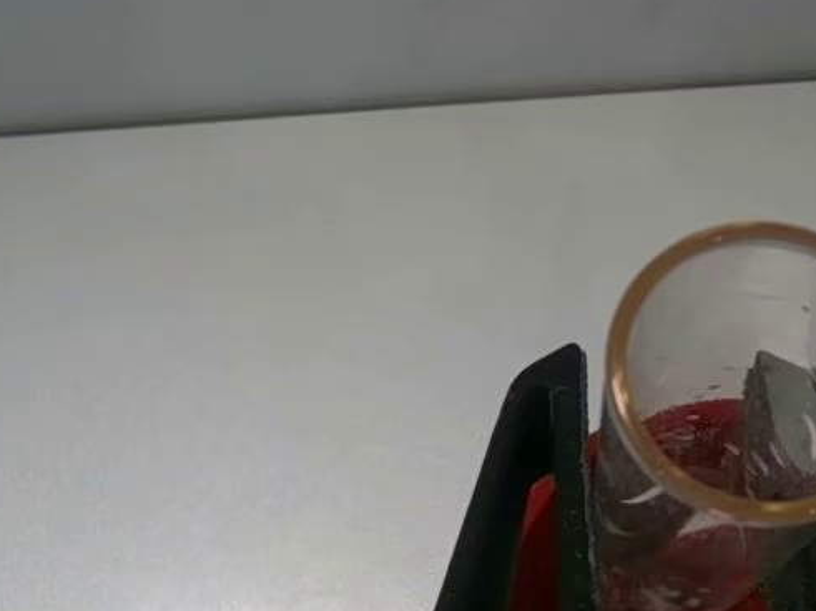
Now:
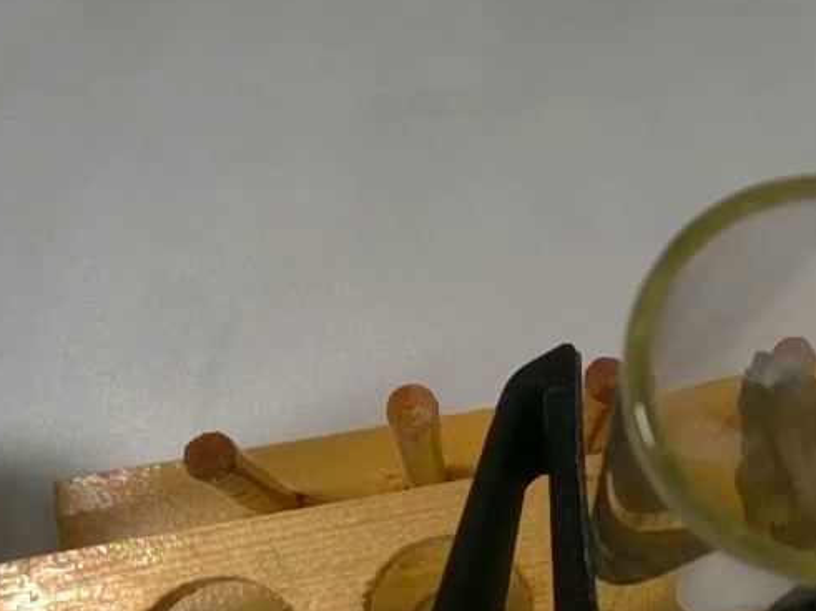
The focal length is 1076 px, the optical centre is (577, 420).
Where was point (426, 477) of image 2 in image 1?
out of view
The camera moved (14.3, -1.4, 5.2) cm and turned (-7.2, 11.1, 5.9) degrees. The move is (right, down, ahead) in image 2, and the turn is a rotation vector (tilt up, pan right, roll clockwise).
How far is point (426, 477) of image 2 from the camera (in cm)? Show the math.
Match in image 1: out of view, so can't triangulate
Depth ≈ 17.8 cm
